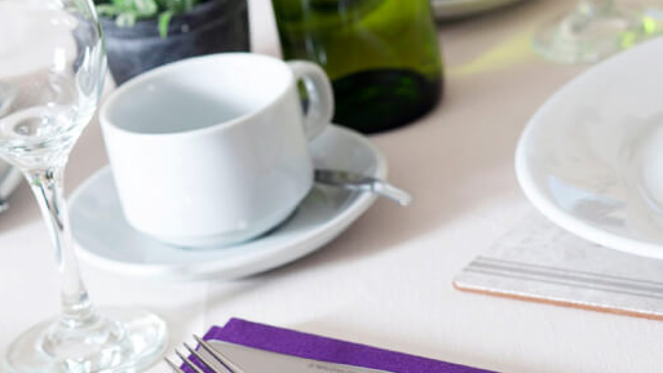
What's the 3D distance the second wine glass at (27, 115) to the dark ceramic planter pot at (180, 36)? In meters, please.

Just about 0.191 metres.

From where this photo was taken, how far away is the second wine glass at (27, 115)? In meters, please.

0.732 metres, roughly.

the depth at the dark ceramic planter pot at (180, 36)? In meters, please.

The depth is 0.909 metres.

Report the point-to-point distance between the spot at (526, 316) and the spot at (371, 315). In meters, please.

Around 0.068 metres, point to point.

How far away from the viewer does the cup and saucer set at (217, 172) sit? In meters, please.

The depth is 0.788 metres.

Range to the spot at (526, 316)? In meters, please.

It's roughly 0.745 metres from the lens.

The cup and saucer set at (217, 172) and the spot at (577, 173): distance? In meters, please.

Around 0.157 metres.

